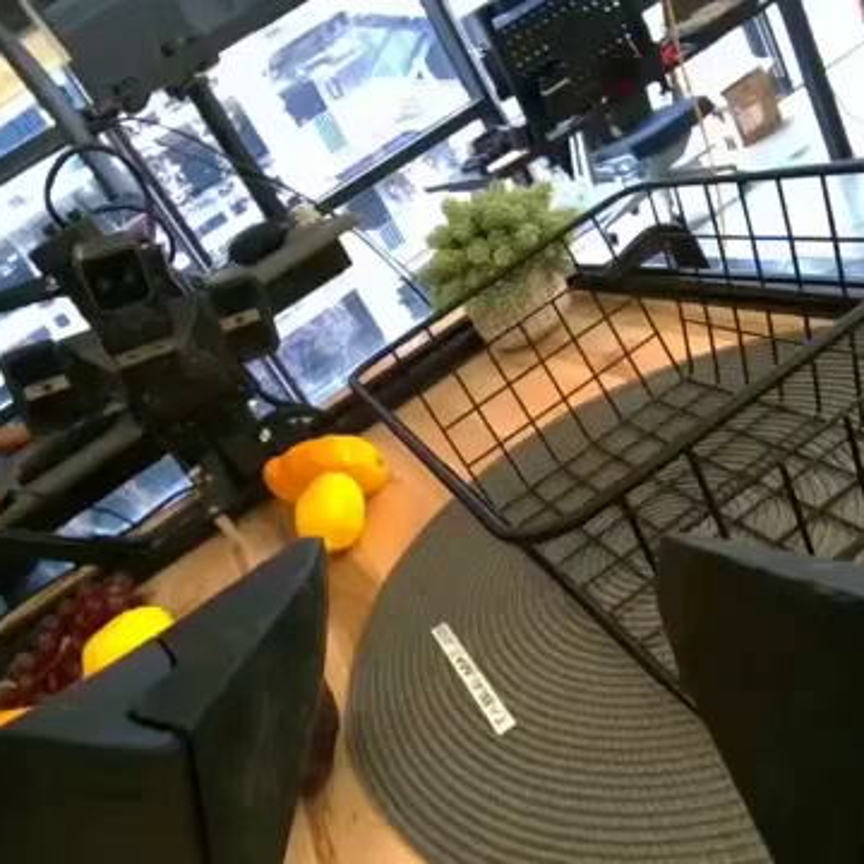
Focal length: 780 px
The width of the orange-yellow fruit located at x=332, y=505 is 4.9 centimeters.
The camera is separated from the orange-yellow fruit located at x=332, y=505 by 56.4 centimeters.
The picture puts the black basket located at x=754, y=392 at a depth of 24.0 centimeters.
